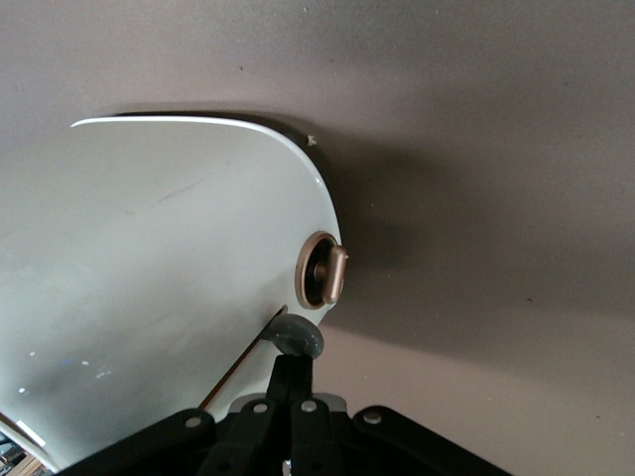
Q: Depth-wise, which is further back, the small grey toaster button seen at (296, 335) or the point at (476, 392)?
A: the point at (476, 392)
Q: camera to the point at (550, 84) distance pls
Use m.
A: around 0.142 metres
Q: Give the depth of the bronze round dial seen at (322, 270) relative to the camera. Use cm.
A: around 19.2 centimetres
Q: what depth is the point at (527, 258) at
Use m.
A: around 0.184 metres
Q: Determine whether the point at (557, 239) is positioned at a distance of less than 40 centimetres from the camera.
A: yes
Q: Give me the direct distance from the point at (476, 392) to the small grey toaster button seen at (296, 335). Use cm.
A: around 16.3 centimetres
